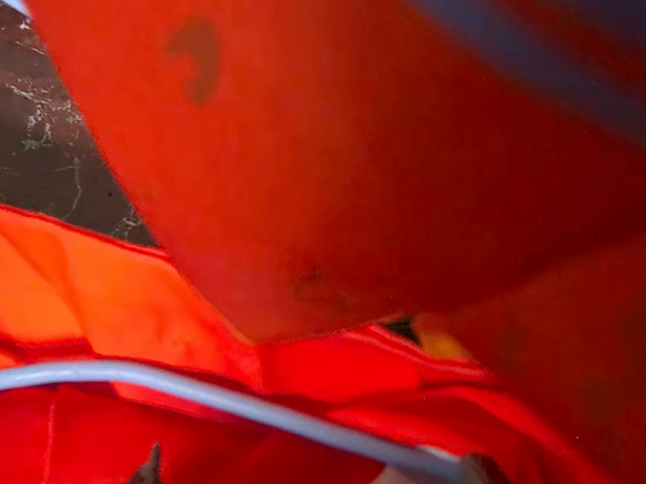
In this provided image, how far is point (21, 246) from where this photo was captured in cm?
14.2

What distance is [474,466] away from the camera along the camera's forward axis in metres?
0.10

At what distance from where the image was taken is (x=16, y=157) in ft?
0.90

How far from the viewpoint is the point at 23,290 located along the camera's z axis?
0.15 meters

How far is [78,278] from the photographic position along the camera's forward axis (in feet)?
0.47
